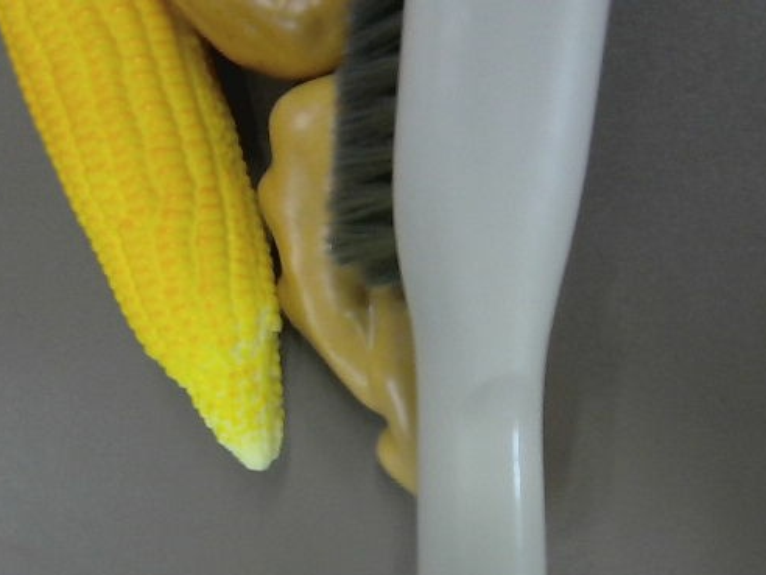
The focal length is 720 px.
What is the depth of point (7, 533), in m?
0.268
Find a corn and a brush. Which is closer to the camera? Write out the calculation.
Corn: pixel (130, 112), depth ~ 19.2 cm
Brush: pixel (469, 175), depth ~ 11.1 cm
Compare the depths: 11.1 < 19.2
Answer: brush
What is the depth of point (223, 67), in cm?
21.1
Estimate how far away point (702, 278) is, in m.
0.181
